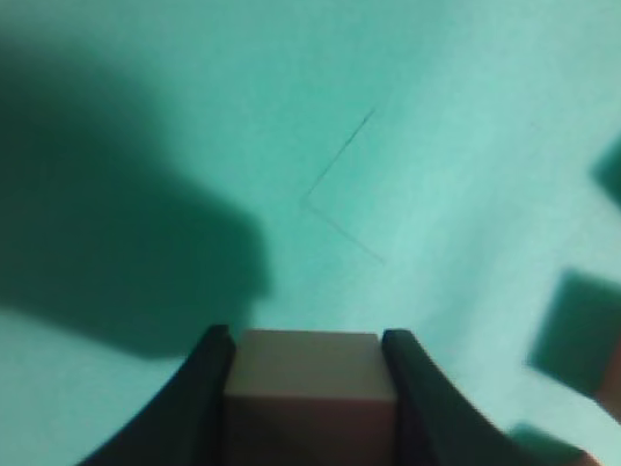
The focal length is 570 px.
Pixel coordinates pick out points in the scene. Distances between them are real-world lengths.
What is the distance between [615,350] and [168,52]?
149 mm

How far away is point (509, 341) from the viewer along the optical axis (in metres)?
0.165

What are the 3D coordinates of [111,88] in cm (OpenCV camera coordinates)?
(-4.8, -3.5, 13.6)

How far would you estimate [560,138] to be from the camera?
152 mm

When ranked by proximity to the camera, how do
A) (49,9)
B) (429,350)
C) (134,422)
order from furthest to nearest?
(429,350) > (49,9) > (134,422)

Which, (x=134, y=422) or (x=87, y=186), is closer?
(x=134, y=422)

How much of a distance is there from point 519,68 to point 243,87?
0.235ft

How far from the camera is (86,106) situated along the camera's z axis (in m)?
0.137

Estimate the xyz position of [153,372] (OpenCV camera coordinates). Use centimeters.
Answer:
(-4.2, 3.7, 15.5)

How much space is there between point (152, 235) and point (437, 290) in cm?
7.8

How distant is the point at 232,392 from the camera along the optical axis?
9.8 cm

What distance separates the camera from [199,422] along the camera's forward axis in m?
0.087

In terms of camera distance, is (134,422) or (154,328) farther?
(154,328)

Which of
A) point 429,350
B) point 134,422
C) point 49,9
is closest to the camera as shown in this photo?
point 134,422

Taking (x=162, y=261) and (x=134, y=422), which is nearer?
(x=134, y=422)

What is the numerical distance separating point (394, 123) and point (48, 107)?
0.085 m

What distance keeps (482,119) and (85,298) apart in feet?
0.371

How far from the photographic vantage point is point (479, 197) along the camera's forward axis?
0.154 m

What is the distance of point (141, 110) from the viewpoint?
138mm

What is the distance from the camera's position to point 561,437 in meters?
0.175

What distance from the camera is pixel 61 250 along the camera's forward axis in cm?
14.4

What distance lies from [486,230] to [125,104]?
0.100 m

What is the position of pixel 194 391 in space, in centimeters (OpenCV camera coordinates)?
(-1.8, 2.5, 9.2)
